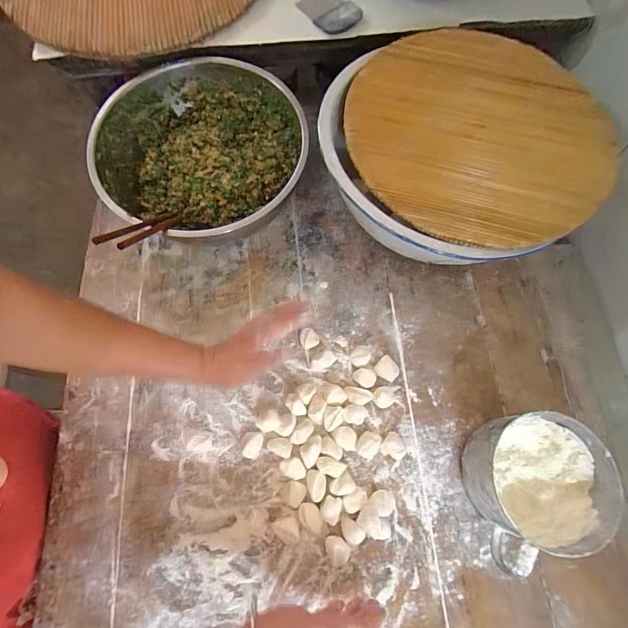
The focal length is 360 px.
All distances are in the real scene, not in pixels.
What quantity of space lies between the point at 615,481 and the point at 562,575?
14.7 cm

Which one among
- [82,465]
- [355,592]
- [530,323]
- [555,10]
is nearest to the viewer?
[355,592]

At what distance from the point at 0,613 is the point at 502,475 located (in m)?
0.577

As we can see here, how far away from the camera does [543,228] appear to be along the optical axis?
0.433 m

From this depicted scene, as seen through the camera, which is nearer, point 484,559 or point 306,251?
point 484,559

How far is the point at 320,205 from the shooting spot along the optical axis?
2.013 feet

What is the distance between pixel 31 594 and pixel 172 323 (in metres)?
0.390

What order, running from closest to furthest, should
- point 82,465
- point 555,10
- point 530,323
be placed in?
point 82,465 → point 530,323 → point 555,10

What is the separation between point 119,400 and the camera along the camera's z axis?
0.503 meters

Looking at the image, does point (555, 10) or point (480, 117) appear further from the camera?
point (555, 10)

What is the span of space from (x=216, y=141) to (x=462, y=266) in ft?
1.445

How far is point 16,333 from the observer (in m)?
0.318

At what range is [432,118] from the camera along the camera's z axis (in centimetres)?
49.5

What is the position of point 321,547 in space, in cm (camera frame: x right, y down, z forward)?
(1.0, 28.9, 44.5)

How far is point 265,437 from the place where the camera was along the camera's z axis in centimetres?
48.0

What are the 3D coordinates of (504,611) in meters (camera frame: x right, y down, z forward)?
(0.229, 0.356, 0.428)

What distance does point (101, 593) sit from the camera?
0.432 metres

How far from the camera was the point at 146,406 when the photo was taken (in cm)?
49.9

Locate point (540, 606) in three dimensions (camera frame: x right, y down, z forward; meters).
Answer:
(0.273, 0.353, 0.430)

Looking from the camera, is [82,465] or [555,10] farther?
[555,10]

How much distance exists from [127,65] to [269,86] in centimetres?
23.3

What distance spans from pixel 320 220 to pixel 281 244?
3.12 inches

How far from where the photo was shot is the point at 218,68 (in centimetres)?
57.6
